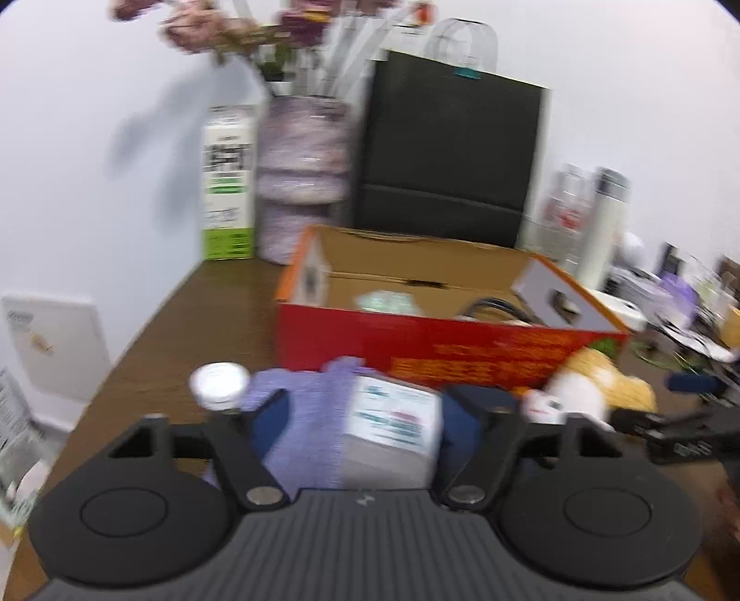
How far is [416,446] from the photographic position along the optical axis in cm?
17.4

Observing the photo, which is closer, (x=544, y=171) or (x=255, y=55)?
(x=255, y=55)

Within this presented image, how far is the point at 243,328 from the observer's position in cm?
33.7

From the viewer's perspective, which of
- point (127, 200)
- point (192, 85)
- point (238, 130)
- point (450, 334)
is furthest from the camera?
point (127, 200)

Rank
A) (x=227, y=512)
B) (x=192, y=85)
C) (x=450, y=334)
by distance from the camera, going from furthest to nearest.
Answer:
(x=192, y=85), (x=450, y=334), (x=227, y=512)

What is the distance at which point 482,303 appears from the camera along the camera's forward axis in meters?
0.403

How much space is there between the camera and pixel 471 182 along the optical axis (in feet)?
1.503

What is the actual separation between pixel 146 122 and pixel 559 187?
30.61 inches

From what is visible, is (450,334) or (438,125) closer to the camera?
(450,334)

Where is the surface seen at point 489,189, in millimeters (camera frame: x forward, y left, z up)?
(461, -178, 177)

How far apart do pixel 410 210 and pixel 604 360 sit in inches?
12.81

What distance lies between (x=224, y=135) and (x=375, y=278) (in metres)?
0.296

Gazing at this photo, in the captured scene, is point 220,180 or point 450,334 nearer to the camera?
point 450,334

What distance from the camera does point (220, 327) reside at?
332mm

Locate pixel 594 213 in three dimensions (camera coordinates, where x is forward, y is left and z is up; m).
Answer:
(0.472, -0.379, 0.161)

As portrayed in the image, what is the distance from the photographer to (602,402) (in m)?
0.209

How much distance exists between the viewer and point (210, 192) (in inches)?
17.21

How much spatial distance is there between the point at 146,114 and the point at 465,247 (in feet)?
1.944

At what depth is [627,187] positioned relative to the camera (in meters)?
0.429

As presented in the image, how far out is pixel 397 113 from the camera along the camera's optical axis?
1.348ft

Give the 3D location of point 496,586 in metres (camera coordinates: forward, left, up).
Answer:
(0.036, -0.019, -0.040)

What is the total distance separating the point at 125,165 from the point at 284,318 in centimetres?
54.0

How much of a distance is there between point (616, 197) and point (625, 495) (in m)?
0.567
